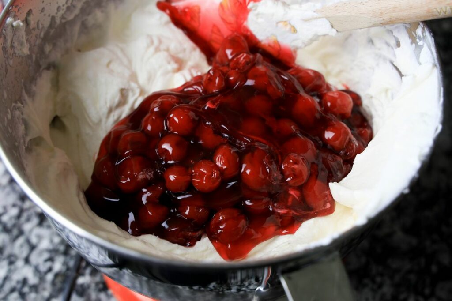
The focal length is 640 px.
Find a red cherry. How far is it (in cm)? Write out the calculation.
Location: (317, 191)
Opposite edges: (311, 166), (322, 208)
Apparent span = sqrt((322 - 311)^2 + (208 - 166)^2) = 43 px
Physical span ≈ 2.1 cm
Distance = focal length * physical span / apparent span = 640 * 2.1 / 43 = 31.3 cm
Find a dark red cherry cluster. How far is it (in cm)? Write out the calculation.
Location: (230, 154)
Opposite edges: (88, 197), (363, 116)
Apparent span = sqrt((363 - 88)^2 + (197 - 116)^2) = 287 px
Physical span ≈ 14.0 cm
Distance = focal length * physical span / apparent span = 640 * 14.0 / 287 = 31.2 cm
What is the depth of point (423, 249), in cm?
37.4
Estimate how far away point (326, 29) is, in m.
0.335
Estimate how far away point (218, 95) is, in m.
0.332
